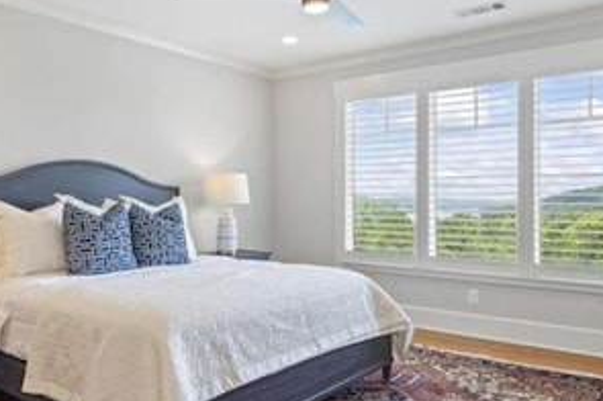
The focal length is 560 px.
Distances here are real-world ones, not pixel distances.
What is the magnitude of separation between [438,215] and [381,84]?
54.6 inches

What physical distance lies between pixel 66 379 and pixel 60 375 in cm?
5

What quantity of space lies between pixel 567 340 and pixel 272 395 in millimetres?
2912

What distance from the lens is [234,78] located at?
5.88m

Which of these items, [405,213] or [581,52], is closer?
[581,52]

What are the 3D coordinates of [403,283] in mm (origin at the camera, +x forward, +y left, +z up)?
(5489, -950, -807)

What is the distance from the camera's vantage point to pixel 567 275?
4645 millimetres

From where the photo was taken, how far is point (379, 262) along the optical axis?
5620 mm

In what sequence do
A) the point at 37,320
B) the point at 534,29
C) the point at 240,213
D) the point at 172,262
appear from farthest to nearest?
the point at 240,213
the point at 534,29
the point at 172,262
the point at 37,320

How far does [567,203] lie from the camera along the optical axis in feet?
15.2

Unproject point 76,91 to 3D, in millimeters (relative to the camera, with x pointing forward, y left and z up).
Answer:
(4284, 1778, 852)

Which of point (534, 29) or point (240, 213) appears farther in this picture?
point (240, 213)

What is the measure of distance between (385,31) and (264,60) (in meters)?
1.42

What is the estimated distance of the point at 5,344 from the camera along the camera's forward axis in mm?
2842

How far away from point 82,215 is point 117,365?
159 cm

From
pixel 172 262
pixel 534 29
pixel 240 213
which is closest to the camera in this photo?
pixel 172 262

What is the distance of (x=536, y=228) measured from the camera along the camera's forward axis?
15.7ft

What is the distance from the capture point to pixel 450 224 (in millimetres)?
5231

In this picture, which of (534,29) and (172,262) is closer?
(172,262)

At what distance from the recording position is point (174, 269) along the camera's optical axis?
3.68 meters

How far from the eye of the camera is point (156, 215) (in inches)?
161

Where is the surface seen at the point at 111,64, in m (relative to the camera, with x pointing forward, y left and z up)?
(4.57, 1.59, 1.12)

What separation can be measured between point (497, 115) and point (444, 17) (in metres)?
0.97
